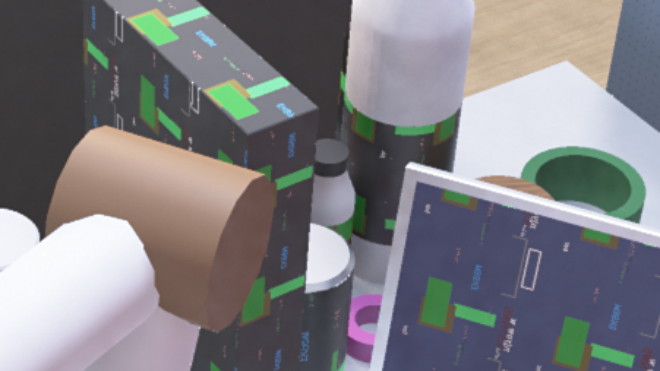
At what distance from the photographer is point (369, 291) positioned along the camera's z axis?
1.514 meters

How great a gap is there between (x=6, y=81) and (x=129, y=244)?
81.1 cm

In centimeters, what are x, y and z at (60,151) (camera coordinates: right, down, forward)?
(-26.7, -3.4, 192.1)

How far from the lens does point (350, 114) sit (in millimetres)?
1448

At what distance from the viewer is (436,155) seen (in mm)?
1452

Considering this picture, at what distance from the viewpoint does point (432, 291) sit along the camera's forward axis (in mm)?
1340

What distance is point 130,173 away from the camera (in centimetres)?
106.8

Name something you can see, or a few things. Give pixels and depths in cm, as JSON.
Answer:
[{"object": "bottle", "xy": [403, 76], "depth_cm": 139.7}]

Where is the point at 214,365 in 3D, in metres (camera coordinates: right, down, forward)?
(-0.079, 0.123, 1.320)

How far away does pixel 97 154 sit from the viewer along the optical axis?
42.41 inches

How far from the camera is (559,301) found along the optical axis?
1.312 meters

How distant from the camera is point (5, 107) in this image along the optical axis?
184.6 centimetres
